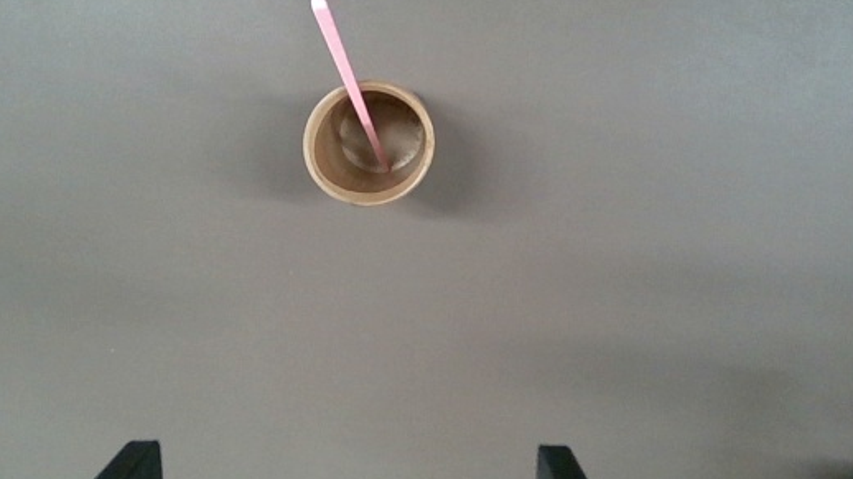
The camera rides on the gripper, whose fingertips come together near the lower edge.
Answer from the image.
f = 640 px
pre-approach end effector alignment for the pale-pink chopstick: 2.5 cm to the left, 14.8 cm up
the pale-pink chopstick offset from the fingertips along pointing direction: 17.0 cm
